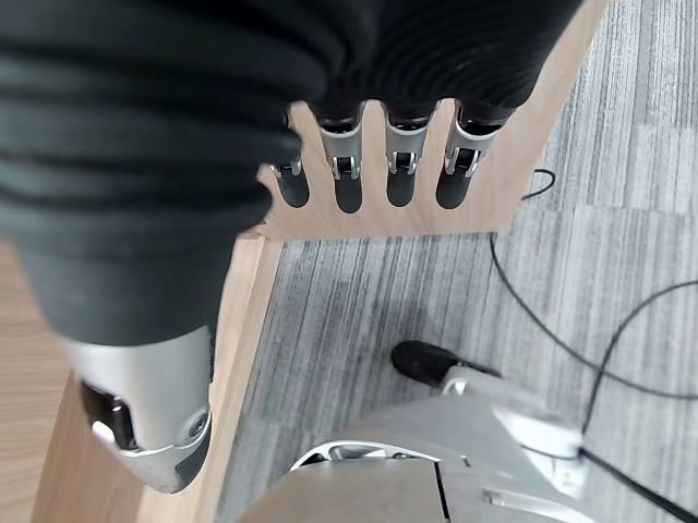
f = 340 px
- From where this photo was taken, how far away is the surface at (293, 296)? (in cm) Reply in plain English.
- Along the camera's viewing axis, the surface at (293, 296) is 69.3 cm out.
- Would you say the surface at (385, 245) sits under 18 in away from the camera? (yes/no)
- No.
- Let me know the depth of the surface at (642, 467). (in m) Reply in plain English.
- Looking through the camera, the surface at (642, 467) is about 0.491 m away.
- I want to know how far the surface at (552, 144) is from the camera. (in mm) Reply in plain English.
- The surface at (552, 144) sits 618 mm from the camera.
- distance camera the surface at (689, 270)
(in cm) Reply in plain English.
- The camera sees the surface at (689, 270) at a depth of 52.4 cm.
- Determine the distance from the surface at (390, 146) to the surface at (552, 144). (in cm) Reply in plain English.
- The Euclidean distance from the surface at (390, 146) to the surface at (552, 144) measures 62.4 cm.
